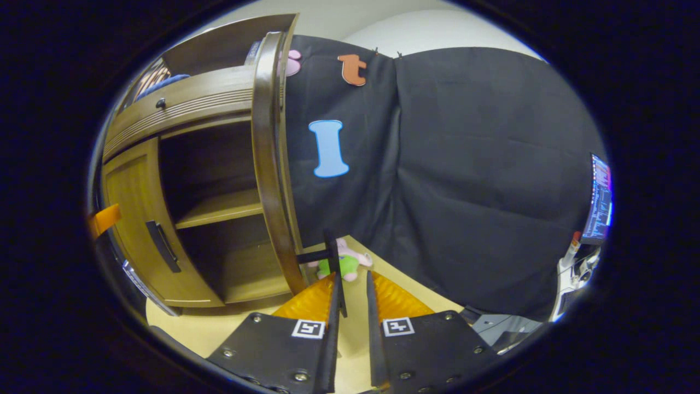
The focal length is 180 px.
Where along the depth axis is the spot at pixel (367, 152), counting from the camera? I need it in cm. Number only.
87.4
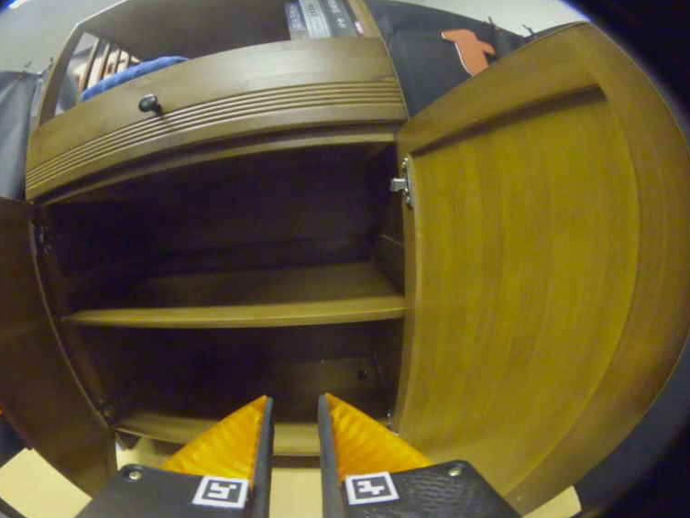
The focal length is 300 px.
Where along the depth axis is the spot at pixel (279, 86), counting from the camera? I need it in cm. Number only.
25.4
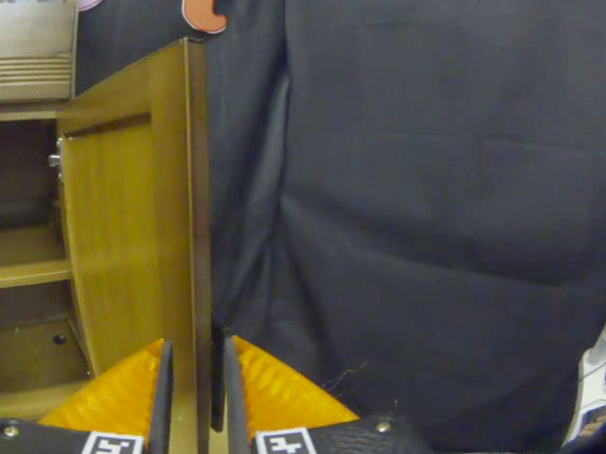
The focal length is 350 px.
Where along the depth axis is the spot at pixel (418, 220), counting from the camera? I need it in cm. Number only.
79.6
